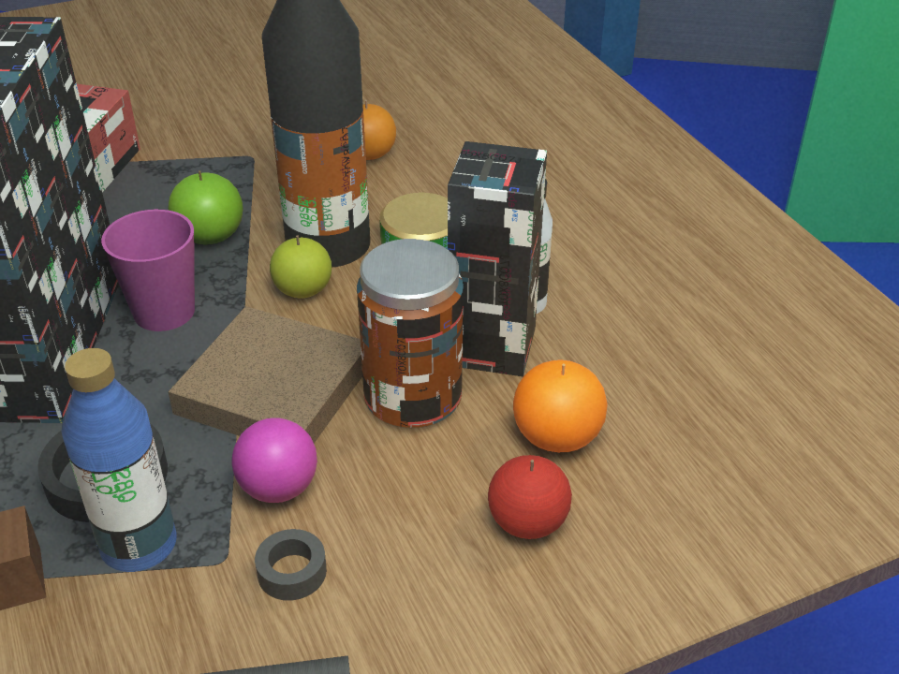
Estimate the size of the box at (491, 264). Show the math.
Physical size ≈ 20.5 cm
Edge pixels: (484, 370), (499, 145)
Apparent size = √((499 − 484)² + (370 − 145)²) = 225 px
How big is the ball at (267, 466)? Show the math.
Physical size ≈ 6.4 cm
Edge pixels: (244, 490), (304, 430)
Apparent size = √((304 − 244)² + (490 − 430)²) = 85 px
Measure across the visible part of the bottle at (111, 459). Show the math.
Physical size ≈ 5.7 cm
Edge pixels: (73, 469), (156, 448)
Apparent size = √((156 − 73)² + (469 − 448)²) = 86 px
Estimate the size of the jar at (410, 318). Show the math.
Physical size ≈ 16.0 cm
Edge pixels: (410, 239), (410, 427)
Apparent size = 427 − 239 = 188 px
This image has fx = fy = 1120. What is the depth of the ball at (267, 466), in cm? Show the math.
Depth = focal length × physical size ÷ apparent size = 1120 × 6.4 ÷ 85 = 84.3 cm
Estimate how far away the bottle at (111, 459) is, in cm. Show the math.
Depth = focal length × physical size ÷ apparent size = 1120 × 5.7 ÷ 86 = 74.2 cm
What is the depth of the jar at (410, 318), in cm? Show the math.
Depth = focal length × physical size ÷ apparent size = 1120 × 16.0 ÷ 188 = 95.3 cm
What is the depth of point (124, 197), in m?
1.226
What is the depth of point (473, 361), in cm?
100.7
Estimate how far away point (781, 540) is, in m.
0.865
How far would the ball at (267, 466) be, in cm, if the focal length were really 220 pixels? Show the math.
Depth = focal length × physical size ÷ apparent size = 220 × 6.4 ÷ 85 = 16.6 cm
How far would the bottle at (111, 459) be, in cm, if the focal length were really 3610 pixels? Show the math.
Depth = focal length × physical size ÷ apparent size = 3610 × 5.7 ÷ 86 = 239.3 cm
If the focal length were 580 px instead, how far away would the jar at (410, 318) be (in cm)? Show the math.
Depth = focal length × physical size ÷ apparent size = 580 × 16.0 ÷ 188 = 49.4 cm
